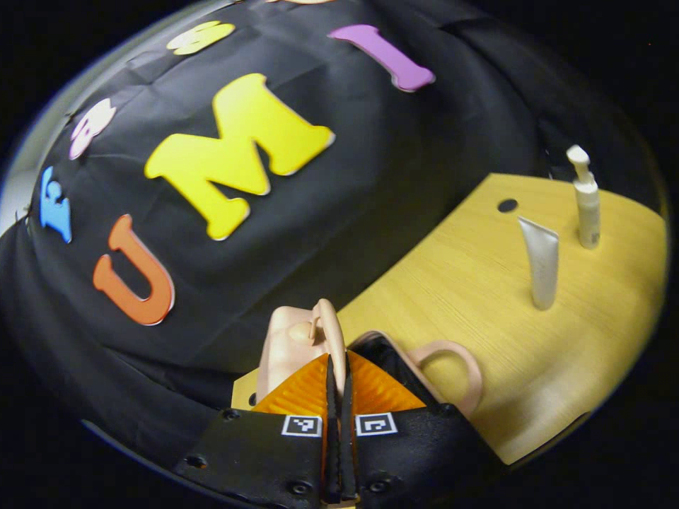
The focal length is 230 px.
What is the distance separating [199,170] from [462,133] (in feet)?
1.972

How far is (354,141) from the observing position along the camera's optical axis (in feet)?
1.197

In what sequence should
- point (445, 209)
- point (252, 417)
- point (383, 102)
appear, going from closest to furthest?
point (252, 417) → point (383, 102) → point (445, 209)

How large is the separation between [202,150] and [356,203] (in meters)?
0.312

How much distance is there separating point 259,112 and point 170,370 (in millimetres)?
830

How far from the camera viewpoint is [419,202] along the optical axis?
0.467 m

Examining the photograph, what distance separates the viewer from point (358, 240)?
458mm

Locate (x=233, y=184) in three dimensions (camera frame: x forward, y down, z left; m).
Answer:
(0.338, -0.136, 0.182)

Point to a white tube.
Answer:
[544,263]

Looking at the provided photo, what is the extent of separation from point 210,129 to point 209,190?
0.426ft

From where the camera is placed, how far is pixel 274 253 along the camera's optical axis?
418mm

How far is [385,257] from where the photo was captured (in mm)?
494

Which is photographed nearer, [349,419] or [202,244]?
[349,419]

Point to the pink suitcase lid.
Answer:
(284,346)

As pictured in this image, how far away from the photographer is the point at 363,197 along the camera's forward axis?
41.9cm

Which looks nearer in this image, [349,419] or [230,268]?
[349,419]

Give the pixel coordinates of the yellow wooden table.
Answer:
(476, 282)

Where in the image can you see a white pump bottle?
[586, 207]

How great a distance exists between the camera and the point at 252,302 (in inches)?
17.84

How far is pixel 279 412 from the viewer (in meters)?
0.065

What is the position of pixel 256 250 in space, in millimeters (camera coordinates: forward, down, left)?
(404, -9, 157)
